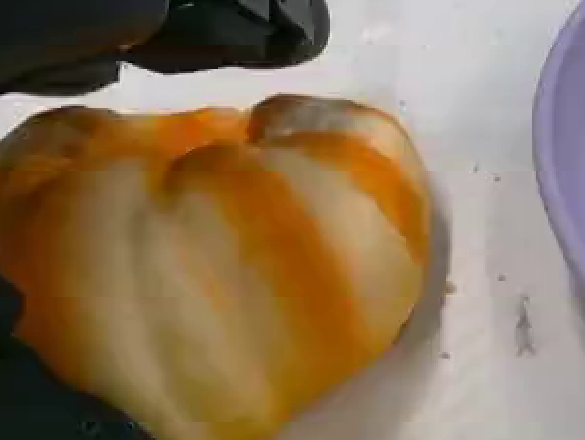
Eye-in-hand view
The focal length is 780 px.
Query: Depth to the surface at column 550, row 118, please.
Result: About 5.8 in from the camera.
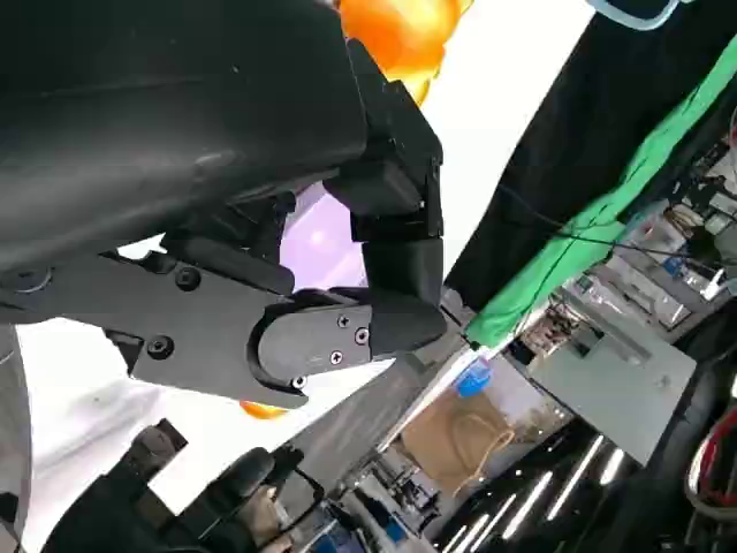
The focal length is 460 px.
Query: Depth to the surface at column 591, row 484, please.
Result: About 101.2 in from the camera.
